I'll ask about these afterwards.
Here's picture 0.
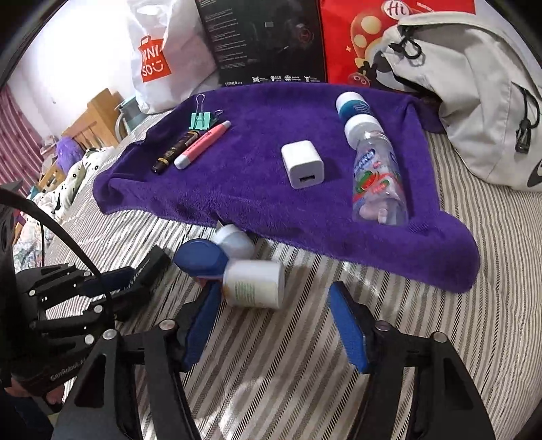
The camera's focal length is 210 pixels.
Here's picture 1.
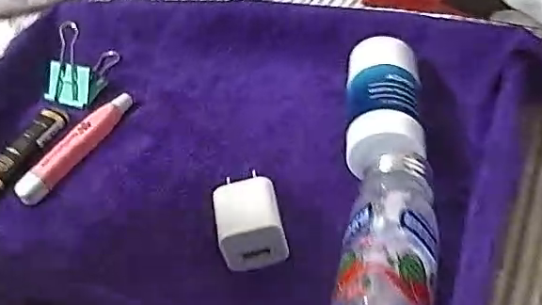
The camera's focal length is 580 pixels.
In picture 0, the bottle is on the right.
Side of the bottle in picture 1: right.
